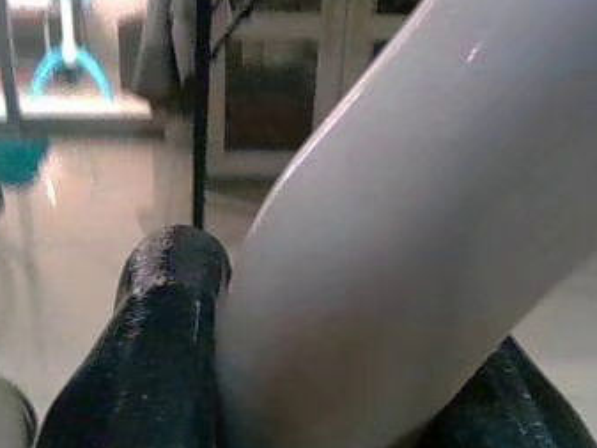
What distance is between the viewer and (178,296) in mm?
68

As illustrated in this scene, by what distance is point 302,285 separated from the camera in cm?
5.8

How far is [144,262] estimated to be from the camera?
0.259 feet

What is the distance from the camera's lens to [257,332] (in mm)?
60

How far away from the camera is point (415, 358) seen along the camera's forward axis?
59 mm

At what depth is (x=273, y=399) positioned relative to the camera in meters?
0.062

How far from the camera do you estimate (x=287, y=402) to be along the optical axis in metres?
0.061
